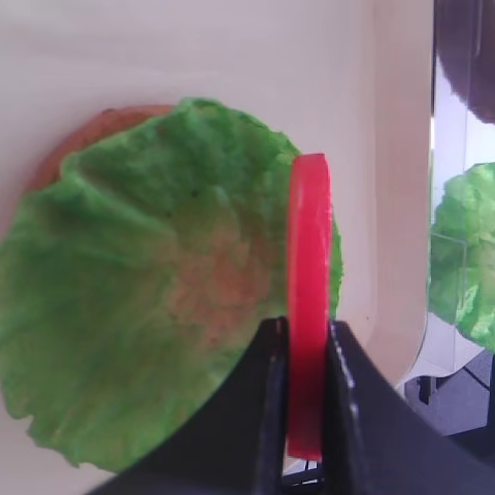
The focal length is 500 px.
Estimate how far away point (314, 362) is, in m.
0.103
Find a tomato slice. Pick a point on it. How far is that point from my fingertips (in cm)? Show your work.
Where the fingertips would meet: pixel (305, 341), depth ≈ 12.1 cm
Tomato slice: pixel (310, 208), depth ≈ 10.9 cm
Forward = object depth - fingertip depth = 10.9 - 12.1 = -1.2 cm
Right of the fingertips ≈ 0.1 cm
Down from the fingertips ≈ -3.1 cm
Total distance = √(forward² + right² + down²) = √((-1.2)² + 0.1² + (-3.1)²) = 3.3 cm
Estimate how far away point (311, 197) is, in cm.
11.0
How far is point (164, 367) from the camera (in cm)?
15.9
